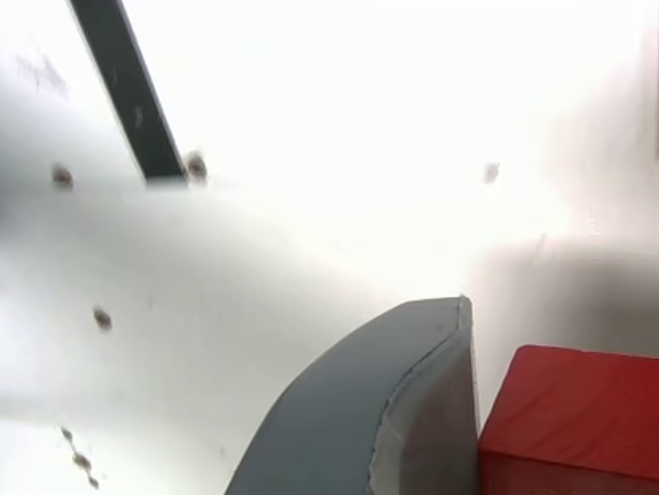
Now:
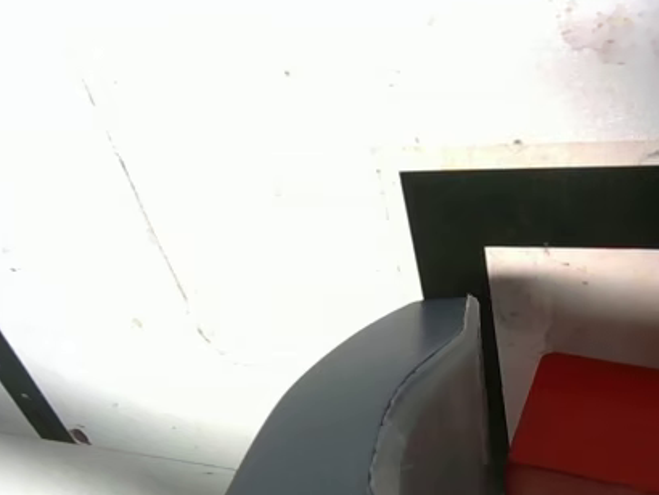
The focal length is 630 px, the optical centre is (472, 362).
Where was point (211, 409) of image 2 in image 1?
[371, 80]
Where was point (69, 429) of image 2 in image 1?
[184, 160]
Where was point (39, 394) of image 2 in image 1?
[157, 110]
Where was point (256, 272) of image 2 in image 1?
out of view
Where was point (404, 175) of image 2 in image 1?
out of view
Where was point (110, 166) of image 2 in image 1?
out of view
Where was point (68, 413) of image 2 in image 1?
[188, 133]
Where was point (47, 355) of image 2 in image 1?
[178, 43]
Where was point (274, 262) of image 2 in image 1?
out of view
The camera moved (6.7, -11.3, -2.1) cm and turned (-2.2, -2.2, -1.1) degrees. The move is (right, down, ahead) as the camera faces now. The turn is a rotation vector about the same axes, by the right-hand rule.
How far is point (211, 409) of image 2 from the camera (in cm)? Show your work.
Same point in image 1: (371, 80)
Lens distortion: small
Corrected for the turn = (371, 80) rotated by (2.2, 2.2, 1.1) degrees = (400, 50)
Shift in y = 50 - 409 = -359 px
Pixels from centre = 50 - 362 = -312 px
Depth = (focal length * move down - pixels from centre * move ahead) / shift = (630 * (-11.3) - (-312) * (-2.1)) / (-359) = (-7119 - 655.2) / (-359) = -7774.2 / (-359) = 21.7 cm
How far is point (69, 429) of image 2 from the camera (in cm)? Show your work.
Same point in image 1: (184, 160)
Lens distortion: small
Corrected for the turn = (184, 160) rotated by (2.2, 2.2, 1.1) degrees = (213, 131)
Shift in y = 131 - 429 = -298 px
Pixels from centre = 131 - 362 = -231 px
Depth = (focal length * move down - pixels from centre * move ahead) / shift = (630 * (-11.3) - (-231) * (-2.1)) / (-298) = (-7119 - 485.1) / (-298) = -7604.1 / (-298) = 25.5 cm
